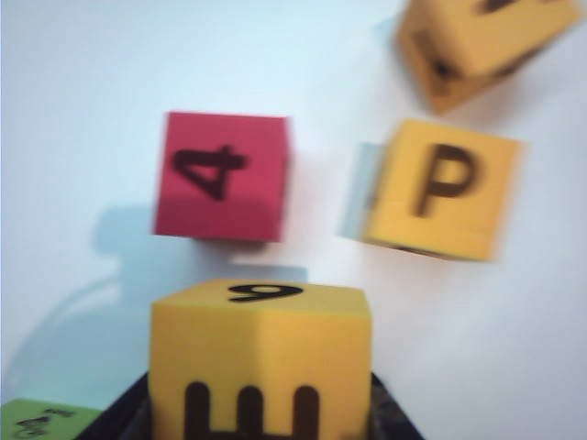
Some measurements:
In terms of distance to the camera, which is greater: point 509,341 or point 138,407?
Point 509,341
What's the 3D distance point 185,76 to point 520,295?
Around 206 millimetres
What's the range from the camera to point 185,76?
Around 221 millimetres
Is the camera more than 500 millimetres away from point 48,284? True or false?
False
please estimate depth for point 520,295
Around 211 millimetres
